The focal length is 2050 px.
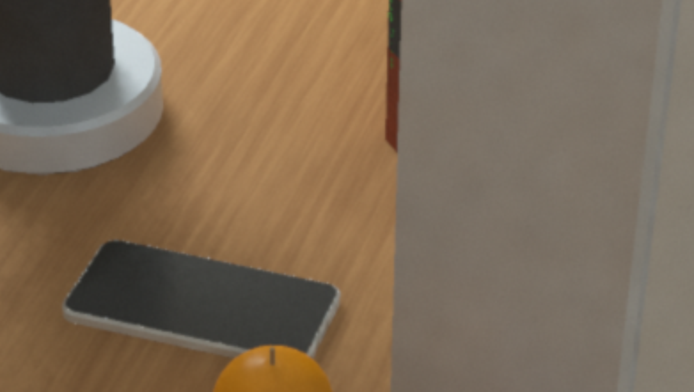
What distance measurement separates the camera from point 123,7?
1392mm

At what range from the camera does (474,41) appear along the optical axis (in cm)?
86.5

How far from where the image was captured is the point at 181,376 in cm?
109.8

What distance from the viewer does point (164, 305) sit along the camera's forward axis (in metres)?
1.132

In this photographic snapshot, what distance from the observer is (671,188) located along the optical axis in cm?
78.3

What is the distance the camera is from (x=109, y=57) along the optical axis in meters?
1.256

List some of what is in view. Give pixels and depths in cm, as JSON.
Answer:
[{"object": "phone", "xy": [199, 302], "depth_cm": 113.4}]

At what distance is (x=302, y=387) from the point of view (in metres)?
1.016
